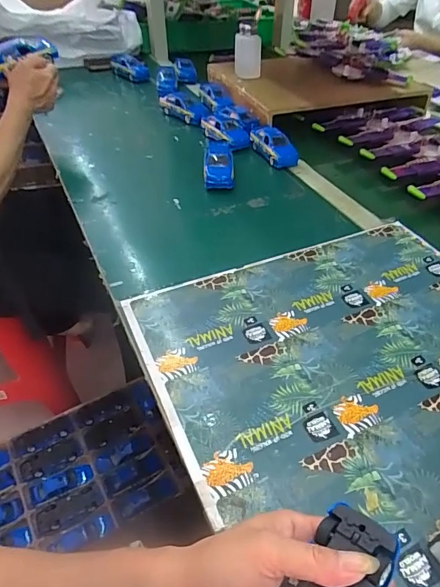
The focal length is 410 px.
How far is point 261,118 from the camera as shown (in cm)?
92.0

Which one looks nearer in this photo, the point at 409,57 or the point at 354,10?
the point at 409,57

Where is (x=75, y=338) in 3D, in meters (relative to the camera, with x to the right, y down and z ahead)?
(-0.508, 0.166, 1.487)

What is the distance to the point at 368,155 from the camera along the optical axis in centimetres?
83.1

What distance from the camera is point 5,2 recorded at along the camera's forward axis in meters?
1.234

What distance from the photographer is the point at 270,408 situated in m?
0.411

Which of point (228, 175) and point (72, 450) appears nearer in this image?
point (228, 175)

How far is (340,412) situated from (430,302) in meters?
0.224

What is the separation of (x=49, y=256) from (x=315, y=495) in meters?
0.839

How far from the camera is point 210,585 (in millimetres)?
233

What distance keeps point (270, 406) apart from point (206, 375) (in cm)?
8.0

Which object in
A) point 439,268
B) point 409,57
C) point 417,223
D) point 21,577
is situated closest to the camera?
point 21,577

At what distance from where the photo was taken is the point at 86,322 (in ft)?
4.135

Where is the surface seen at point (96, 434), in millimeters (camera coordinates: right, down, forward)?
(-301, 347, 1002)

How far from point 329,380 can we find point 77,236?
859 mm

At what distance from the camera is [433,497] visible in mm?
334

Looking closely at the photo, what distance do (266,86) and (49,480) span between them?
3.502 feet

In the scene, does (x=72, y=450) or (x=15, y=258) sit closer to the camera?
(x=15, y=258)

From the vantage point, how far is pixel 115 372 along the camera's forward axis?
4.862 feet

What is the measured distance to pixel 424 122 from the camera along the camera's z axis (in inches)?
37.36

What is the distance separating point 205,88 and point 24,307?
0.701 metres

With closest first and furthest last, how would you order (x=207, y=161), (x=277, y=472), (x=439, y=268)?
1. (x=277, y=472)
2. (x=439, y=268)
3. (x=207, y=161)

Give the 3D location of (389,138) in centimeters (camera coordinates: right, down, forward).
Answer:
(36.6, -32.8, 88.7)
